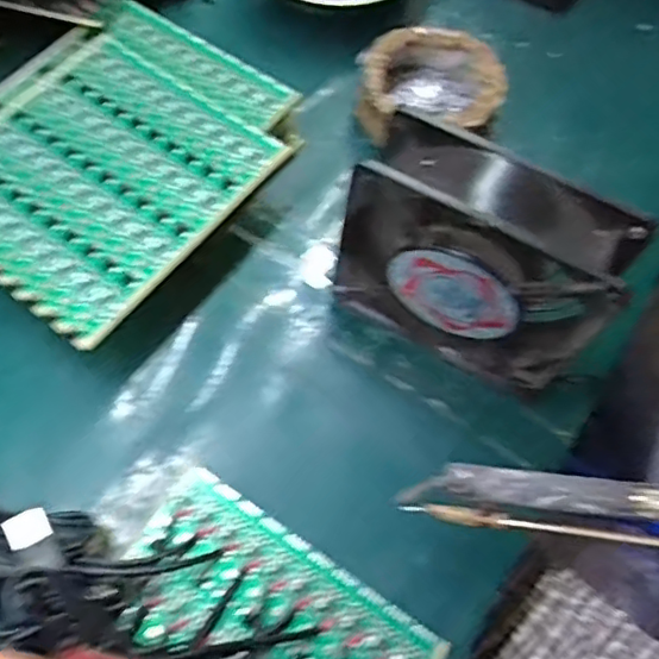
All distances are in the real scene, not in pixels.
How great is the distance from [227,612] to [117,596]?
0.051 metres

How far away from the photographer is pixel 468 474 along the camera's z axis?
261 millimetres

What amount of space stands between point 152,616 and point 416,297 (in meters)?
0.189

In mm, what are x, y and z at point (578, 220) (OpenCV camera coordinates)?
(102, -45, 282)

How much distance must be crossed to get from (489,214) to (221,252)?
0.567 feet

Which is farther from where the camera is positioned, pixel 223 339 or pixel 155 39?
pixel 155 39

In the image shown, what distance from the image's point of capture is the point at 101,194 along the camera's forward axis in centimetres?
34.2

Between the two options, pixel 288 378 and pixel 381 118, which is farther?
pixel 381 118

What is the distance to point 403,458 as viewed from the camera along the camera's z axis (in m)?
0.344

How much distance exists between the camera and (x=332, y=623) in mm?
309

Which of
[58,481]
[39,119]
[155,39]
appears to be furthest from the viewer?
[155,39]

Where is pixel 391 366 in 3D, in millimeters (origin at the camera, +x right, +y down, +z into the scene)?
(33, 19, 363)

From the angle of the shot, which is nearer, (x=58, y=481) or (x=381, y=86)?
(x=58, y=481)

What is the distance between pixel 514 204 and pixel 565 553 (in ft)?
2.473

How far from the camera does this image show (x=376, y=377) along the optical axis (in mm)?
362

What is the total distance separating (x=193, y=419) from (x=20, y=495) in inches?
3.47

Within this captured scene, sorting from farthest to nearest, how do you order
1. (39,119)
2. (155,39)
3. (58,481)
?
(155,39)
(39,119)
(58,481)

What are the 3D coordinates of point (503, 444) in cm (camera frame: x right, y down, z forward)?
(8.8, 5.8, 35.3)

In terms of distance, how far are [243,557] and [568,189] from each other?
0.216m

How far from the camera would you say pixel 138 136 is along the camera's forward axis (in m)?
0.361

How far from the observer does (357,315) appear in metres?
0.370

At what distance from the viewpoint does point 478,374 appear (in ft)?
1.200

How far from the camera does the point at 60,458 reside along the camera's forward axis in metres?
0.329
